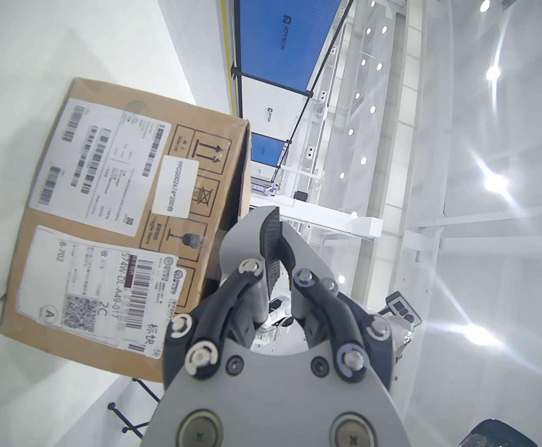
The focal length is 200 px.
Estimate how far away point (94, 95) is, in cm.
16.0
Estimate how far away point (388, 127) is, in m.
4.859
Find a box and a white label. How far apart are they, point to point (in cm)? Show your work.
Box: pixel (142, 182), depth ~ 15.6 cm
White label: pixel (98, 168), depth ~ 15.3 cm
Difference in the image plane ~ 3.6 cm
Depth difference = 15.6 - 15.3 = 0.3 cm
Total distance = sqrt(difference in the image plane**2 + depth difference**2) = sqrt(3.6**2 + 0.3**2) = 3.6 cm
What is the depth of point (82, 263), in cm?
14.1
